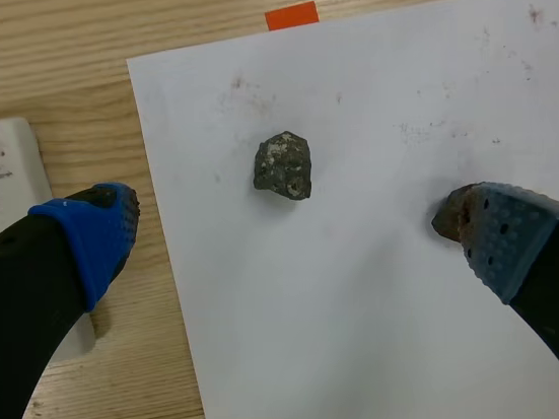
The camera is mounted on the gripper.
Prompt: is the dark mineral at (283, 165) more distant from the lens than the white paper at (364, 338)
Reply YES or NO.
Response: NO.

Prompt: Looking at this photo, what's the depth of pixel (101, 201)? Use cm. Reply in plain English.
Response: The distance from the camera to pixel (101, 201) is 9.3 cm.

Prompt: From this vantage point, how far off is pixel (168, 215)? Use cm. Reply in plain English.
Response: Pixel (168, 215) is at a depth of 16.6 cm.

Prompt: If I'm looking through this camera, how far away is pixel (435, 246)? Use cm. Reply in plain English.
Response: The z-distance from the camera to pixel (435, 246) is 17.3 cm.

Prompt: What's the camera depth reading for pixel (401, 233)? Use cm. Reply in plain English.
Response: The camera depth at pixel (401, 233) is 17.2 cm.

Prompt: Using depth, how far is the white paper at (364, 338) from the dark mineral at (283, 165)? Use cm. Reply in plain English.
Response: Going straight from the white paper at (364, 338) to the dark mineral at (283, 165) covers 8.6 cm.

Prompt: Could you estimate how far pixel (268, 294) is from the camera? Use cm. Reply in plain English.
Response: From the viewpoint of this photo, pixel (268, 294) is 17.4 cm away.

